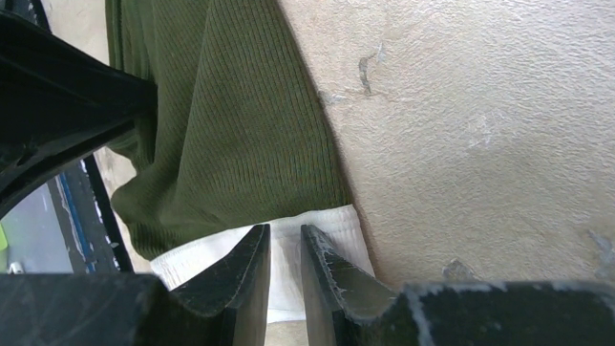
Would the hand remain short of the green cloth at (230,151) following a 2 inches forward move along its axis?
Answer: no
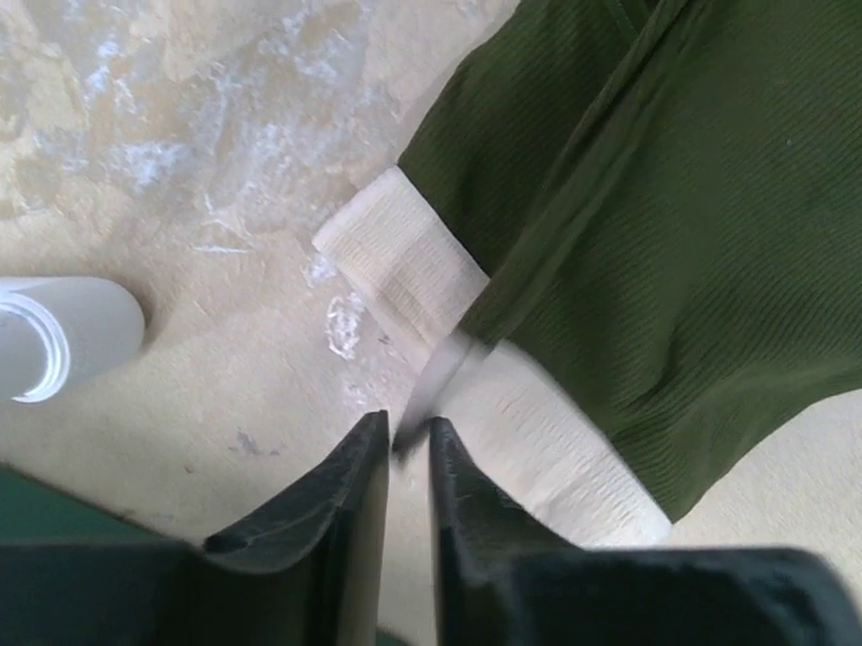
Would the hand remain short of the garment at (705,168) following a 1 inch forward move along its axis?
Answer: yes
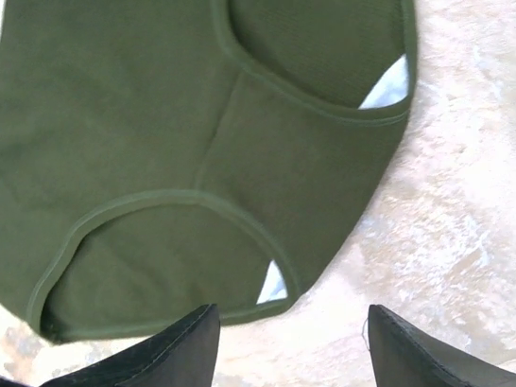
Would the hand remain short of the garment at (164,157) following a 8.6 inches forward move along its axis?
Answer: no
